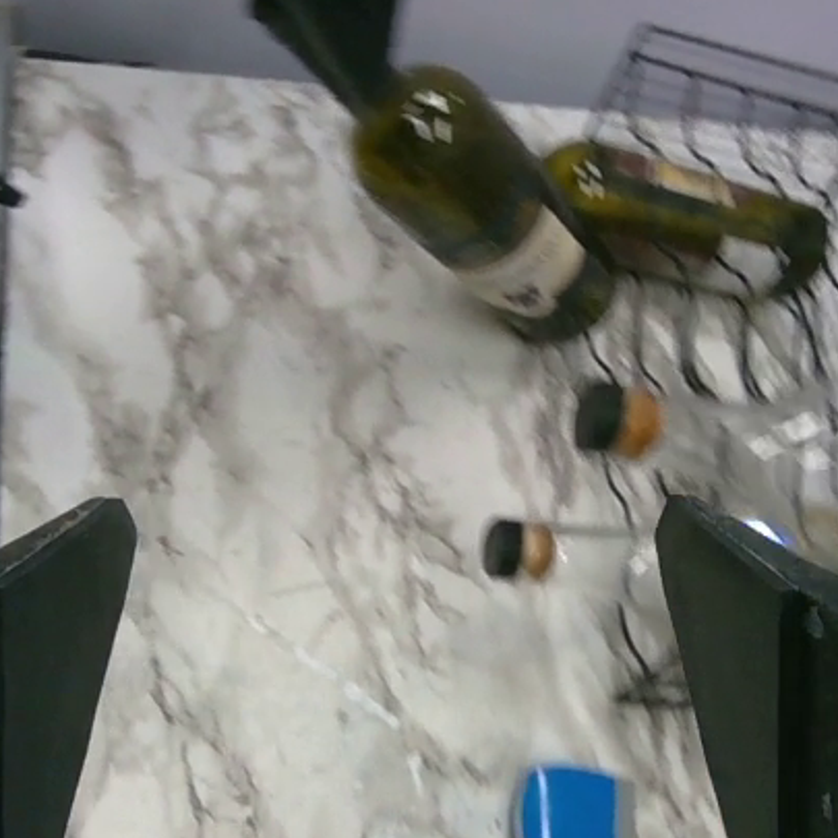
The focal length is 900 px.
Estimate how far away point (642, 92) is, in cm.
78.6
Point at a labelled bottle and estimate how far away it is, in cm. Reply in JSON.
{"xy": [596, 559], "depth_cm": 49.6}
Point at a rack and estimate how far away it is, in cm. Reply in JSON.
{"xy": [810, 135], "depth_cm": 84.0}
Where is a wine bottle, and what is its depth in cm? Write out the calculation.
Position in the image: (652, 199)
Edge pixels: (672, 245), (700, 169)
Size in the image = √((700 - 672)² + (245 - 169)²) = 81 px
Physical size ≈ 5.4 cm
Depth = focal length × physical size / size in the image = 900 × 5.4 / 81 = 60.0 cm
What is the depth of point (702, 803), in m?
0.433
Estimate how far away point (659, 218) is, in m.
0.578
